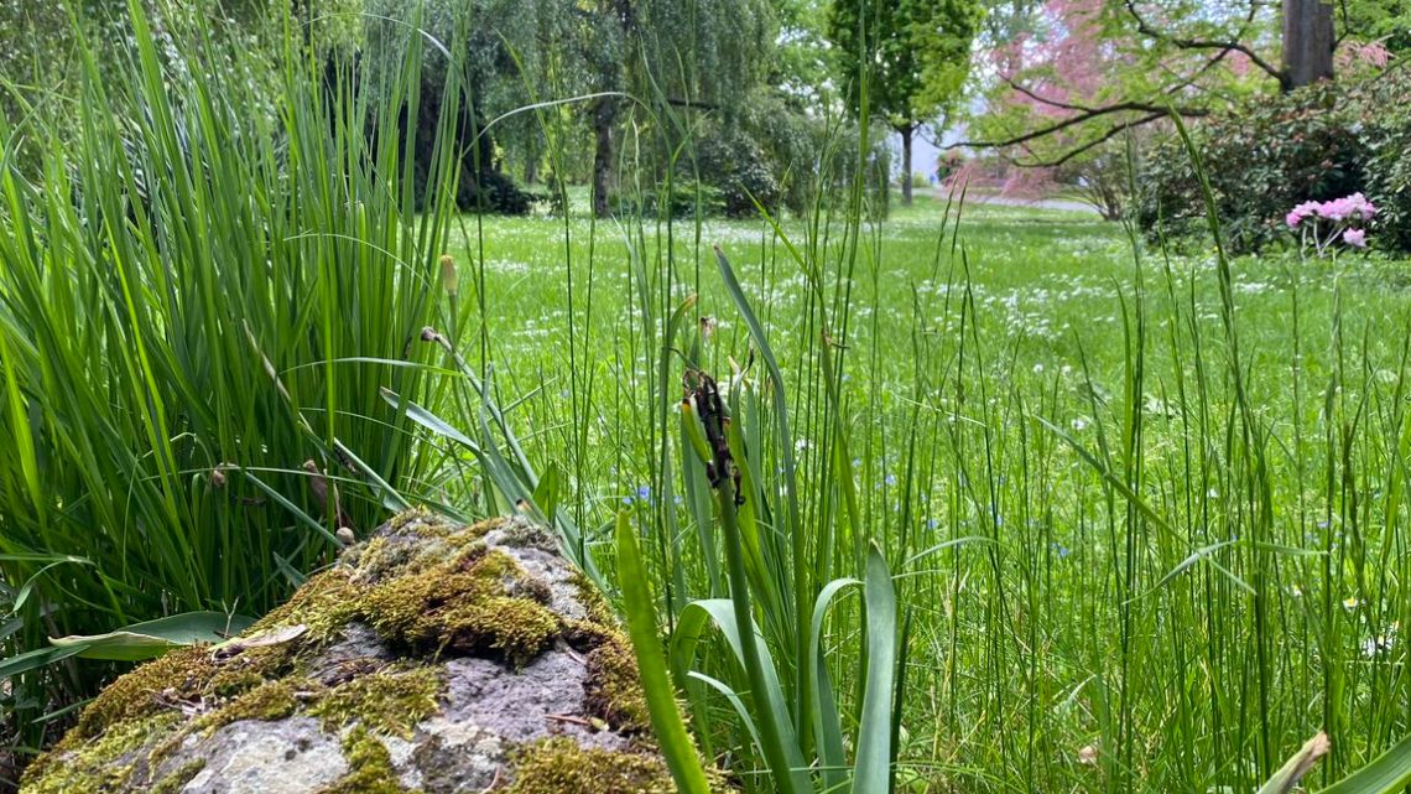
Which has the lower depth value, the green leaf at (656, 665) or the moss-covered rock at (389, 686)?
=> the green leaf
